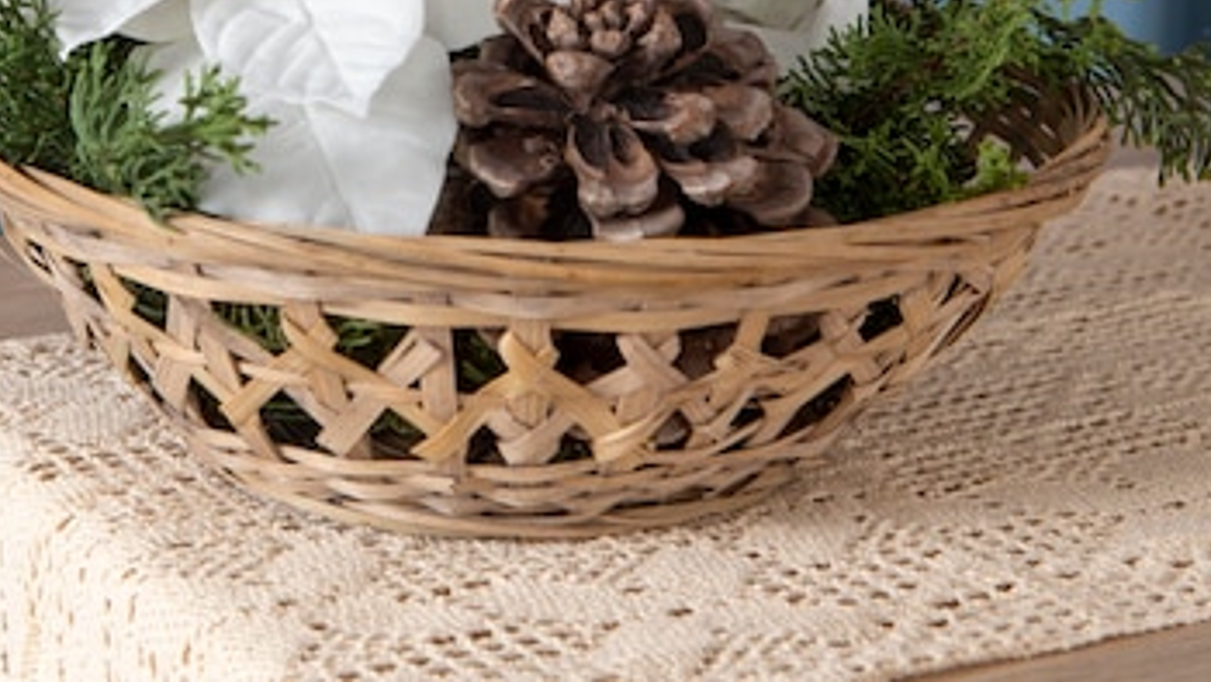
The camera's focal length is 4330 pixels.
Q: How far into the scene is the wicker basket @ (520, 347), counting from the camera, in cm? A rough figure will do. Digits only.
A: 100
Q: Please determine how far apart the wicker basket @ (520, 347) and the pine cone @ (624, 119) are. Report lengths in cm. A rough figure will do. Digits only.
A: 6
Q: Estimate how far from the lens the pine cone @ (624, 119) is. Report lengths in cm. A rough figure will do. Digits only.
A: 100
